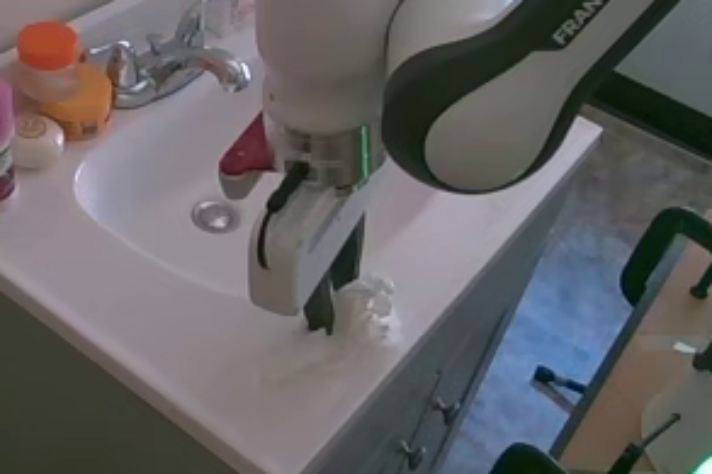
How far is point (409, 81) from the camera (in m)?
0.518
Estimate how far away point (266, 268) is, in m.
0.643
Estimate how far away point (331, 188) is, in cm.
65.9
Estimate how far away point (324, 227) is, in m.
0.673
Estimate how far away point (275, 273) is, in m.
0.641
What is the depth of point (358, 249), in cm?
78.3
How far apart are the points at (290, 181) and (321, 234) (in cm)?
5.6
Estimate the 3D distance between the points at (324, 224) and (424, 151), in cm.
16.4
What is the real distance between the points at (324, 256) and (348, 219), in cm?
4.3
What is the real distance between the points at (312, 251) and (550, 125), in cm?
20.5
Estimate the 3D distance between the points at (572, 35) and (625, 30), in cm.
2.8
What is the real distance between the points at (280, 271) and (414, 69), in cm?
18.0
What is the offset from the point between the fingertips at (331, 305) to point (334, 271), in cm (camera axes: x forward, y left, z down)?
0.7, -0.3, -2.8
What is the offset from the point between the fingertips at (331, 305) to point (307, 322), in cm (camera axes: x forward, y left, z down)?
-2.1, 2.2, 1.2
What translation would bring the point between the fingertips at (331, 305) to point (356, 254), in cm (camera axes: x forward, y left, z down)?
-1.6, -1.9, -4.4
